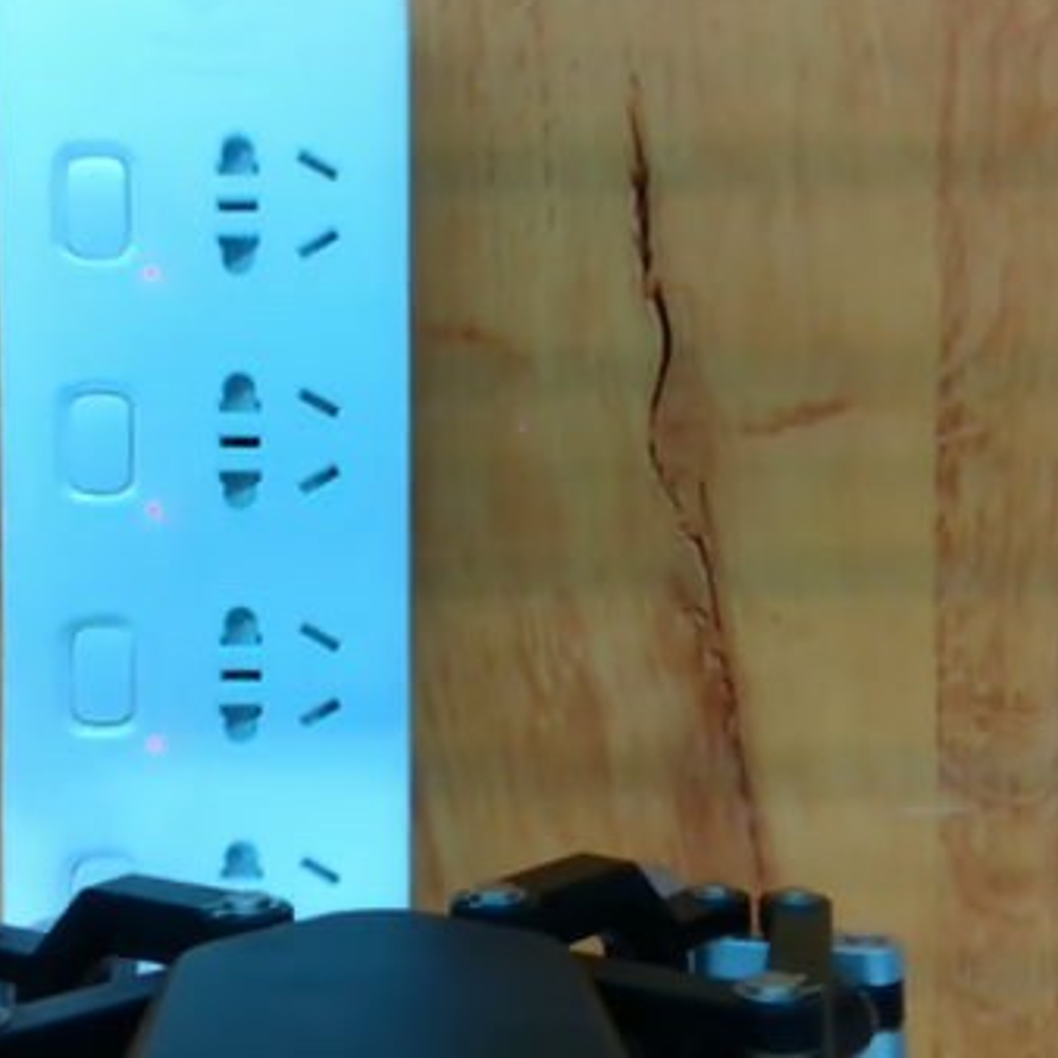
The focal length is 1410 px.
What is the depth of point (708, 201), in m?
0.28
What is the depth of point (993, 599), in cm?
28.2
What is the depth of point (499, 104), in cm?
28.0
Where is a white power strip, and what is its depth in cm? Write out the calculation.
Position in the image: (198, 45)
Edge pixels: (1, 428), (408, 428)
Size in pixels = 408 - 1 = 407 px
Physical size ≈ 7.3 cm
Depth = focal length × physical size / size in pixels = 1410 × 7.3 / 407 = 25.3 cm
